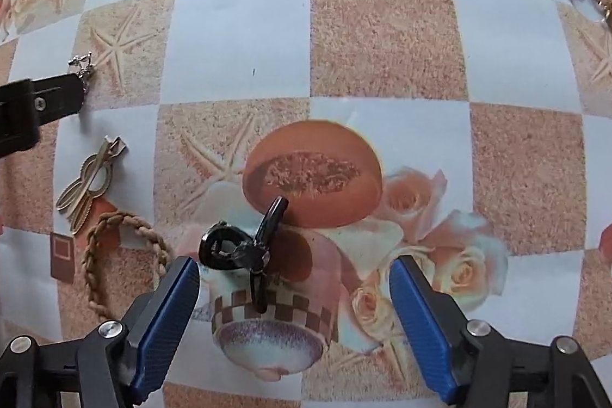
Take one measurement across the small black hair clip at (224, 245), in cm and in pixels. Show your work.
Real span ≈ 2.4 cm
Opposite edges: (200, 240), (268, 254)
Span in pixels = √((268 - 200)² + (254 - 240)²) = 69 px
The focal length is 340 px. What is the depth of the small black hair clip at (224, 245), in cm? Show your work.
Depth = focal length · real span / span in pixels = 340 · 2.4 / 69 = 11.8 cm
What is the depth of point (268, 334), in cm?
12.5
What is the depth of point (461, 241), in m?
0.119
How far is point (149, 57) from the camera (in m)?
0.141
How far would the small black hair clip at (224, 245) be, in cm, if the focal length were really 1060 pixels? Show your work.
Depth = focal length · real span / span in pixels = 1060 · 2.4 / 69 = 36.9 cm
